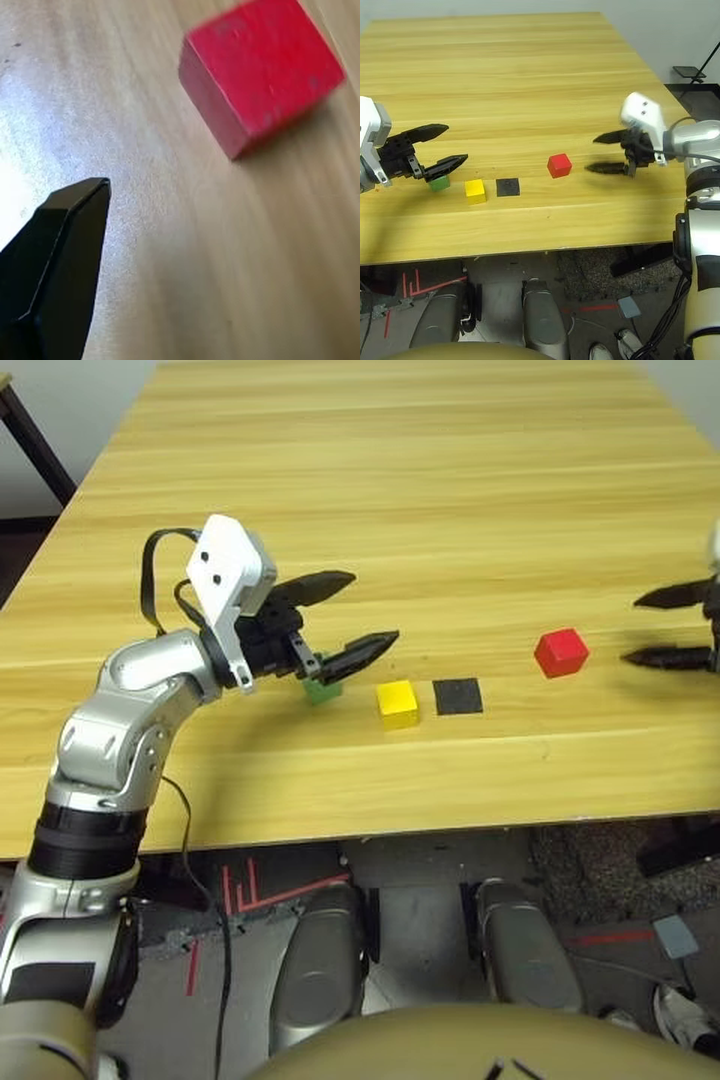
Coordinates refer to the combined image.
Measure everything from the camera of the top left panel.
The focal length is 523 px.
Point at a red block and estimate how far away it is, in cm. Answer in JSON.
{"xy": [260, 67], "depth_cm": 16.5}
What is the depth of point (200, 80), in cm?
17.6
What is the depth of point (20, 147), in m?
0.19
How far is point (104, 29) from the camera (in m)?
0.20
